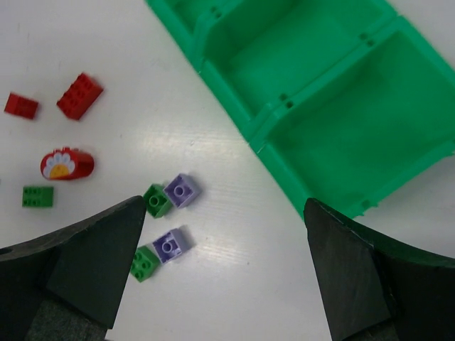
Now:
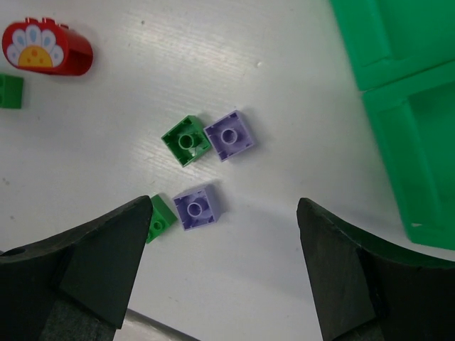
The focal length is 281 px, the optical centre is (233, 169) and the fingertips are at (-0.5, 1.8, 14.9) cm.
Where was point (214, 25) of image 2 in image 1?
[162, 127]
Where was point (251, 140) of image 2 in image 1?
[193, 190]
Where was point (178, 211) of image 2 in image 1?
[156, 251]
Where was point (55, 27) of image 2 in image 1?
[70, 151]
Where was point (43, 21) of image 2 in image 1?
[63, 149]
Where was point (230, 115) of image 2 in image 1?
[177, 177]
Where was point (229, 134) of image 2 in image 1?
[179, 189]
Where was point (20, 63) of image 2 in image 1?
[50, 176]
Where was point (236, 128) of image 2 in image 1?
[183, 184]
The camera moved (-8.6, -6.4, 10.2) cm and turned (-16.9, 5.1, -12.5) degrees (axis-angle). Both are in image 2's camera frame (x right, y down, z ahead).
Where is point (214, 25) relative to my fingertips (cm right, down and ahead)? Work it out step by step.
Match in image 1: (162, 127)
Lens distortion: small
Without the rotation = (162, 127) rotated by (16.9, -5.1, 12.5) degrees = (148, 14)
Shift in x = 148 - 214 = -66 px
Pixels from centre = 148 - 233 = -85 px
Depth = (focal length * move right - pixels from centre * move ahead) / shift = (281 * (-8.6) - (-85) * 10.2) / (-66) = (-2416.6 - (-867)) / (-66) = -1549.6 / (-66) = 23.5 cm
Right of the camera = (x - centre x) * depth / focal length = (214 - 233) * 23.5 / 281 = -1.6 cm
Down from the camera = (y - centre y) * depth / focal length = (25 - 169) * 23.5 / 281 = -12.0 cm
Offset = (right, down, depth) - fingertips = (-1.6, -12.0, 23.5) - (-0.5, 1.8, 14.9) = (-1.1, -13.8, 8.6) cm
Between the fingers? no
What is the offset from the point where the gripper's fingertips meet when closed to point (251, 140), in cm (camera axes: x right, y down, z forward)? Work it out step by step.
Match in image 1: (193, 190)
Lens distortion: small
Without the rotation = (193, 190) rotated by (16.9, -5.1, 12.5) degrees = (171, 94)
Shift in x = 171 - 251 = -80 px
Pixels from centre = 171 - 233 = -62 px
Depth = (focal length * move right - pixels from centre * move ahead) / shift = (281 * (-8.6) - (-62) * 10.2) / (-80) = (-2416.6 - (-632.4)) / (-80) = -1784.2 / (-80) = 22.3 cm
Right of the camera = (x - centre x) * depth / focal length = (251 - 233) * 22.3 / 281 = 1.4 cm
Down from the camera = (y - centre y) * depth / focal length = (140 - 169) * 22.3 / 281 = -2.3 cm
Offset = (right, down, depth) - fingertips = (1.4, -2.3, 22.3) - (-0.5, 1.8, 14.9) = (1.9, -4.1, 7.4) cm
Between the fingers? no
